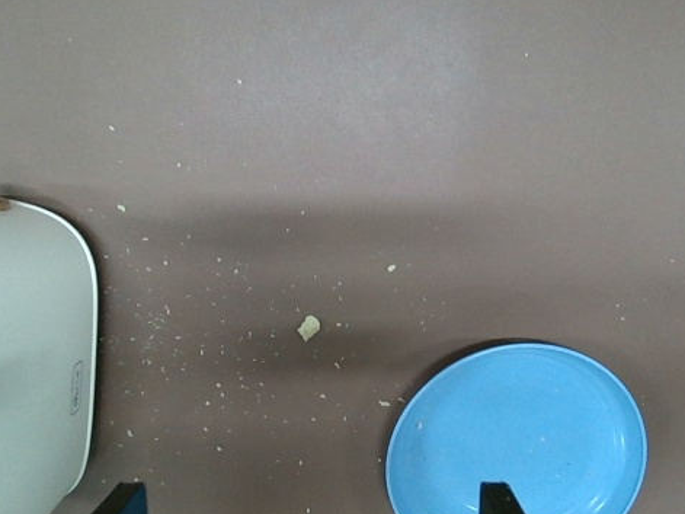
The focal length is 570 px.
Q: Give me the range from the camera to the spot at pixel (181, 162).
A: 39.4 centimeters.
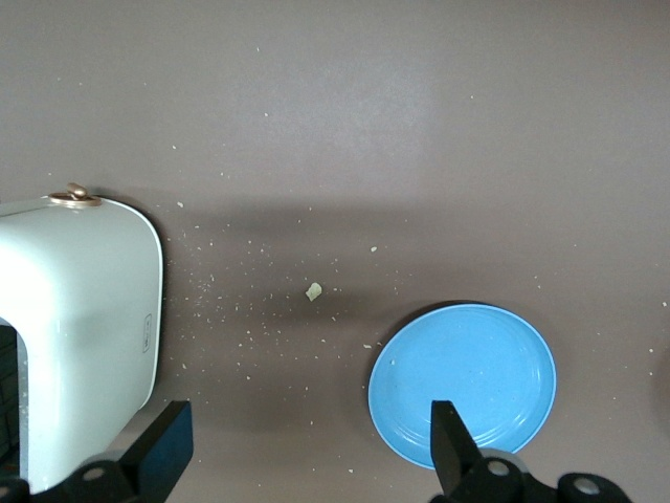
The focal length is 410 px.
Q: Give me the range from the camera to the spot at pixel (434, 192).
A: 39.8 centimeters.
